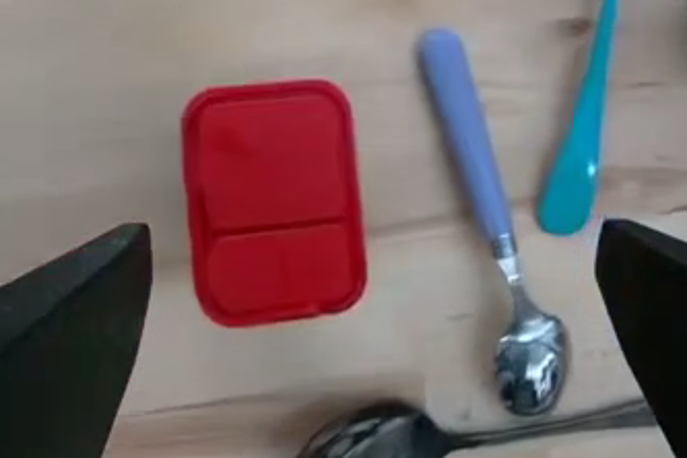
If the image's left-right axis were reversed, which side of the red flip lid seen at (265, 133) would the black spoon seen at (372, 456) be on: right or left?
left

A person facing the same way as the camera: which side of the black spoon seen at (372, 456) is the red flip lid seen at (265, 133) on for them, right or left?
left

